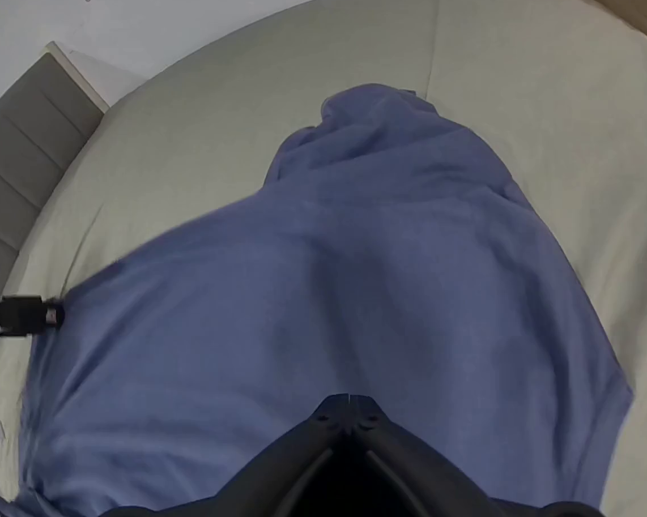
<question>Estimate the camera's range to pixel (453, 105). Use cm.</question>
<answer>About 26.9 cm.</answer>
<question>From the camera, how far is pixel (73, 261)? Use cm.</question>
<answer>41.2 cm.</answer>
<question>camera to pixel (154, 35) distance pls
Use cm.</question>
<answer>Approximately 79.0 cm.</answer>
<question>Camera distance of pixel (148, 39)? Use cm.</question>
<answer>About 79.8 cm from the camera.</answer>
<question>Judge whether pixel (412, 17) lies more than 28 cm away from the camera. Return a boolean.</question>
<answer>True</answer>
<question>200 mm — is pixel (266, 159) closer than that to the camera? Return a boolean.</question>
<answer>False</answer>
